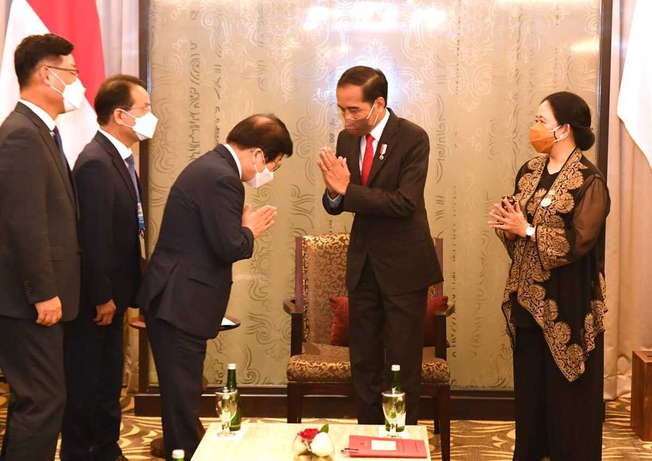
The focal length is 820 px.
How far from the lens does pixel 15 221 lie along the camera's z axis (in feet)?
9.99

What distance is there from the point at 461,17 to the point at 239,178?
223cm

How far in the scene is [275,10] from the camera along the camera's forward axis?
4.82 metres

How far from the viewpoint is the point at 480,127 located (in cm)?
484

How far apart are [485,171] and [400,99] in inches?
26.1

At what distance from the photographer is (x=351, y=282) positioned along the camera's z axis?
375 cm

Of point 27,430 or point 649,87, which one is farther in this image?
point 649,87

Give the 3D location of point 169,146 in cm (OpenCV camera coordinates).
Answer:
(-94, -50, 488)

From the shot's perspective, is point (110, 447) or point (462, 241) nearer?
point (110, 447)

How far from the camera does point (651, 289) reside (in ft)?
16.4

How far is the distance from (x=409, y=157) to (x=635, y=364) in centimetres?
194

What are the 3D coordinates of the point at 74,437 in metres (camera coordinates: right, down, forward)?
(-1.12, 0.92, 3.63)

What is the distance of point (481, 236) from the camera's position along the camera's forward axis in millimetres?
4891

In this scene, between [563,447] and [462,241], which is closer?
[563,447]

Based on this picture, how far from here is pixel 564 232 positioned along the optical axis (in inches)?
137

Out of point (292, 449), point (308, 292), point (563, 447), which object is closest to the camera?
point (292, 449)

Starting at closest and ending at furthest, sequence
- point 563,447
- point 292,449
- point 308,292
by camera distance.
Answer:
1. point 292,449
2. point 563,447
3. point 308,292

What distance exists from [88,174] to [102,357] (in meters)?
0.85

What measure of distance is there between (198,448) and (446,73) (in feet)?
9.18

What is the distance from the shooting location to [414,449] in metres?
2.88

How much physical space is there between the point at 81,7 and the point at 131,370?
2191mm

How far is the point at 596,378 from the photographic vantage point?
11.6 ft

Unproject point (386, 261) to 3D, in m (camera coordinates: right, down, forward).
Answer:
(0.27, 0.14, 3.64)
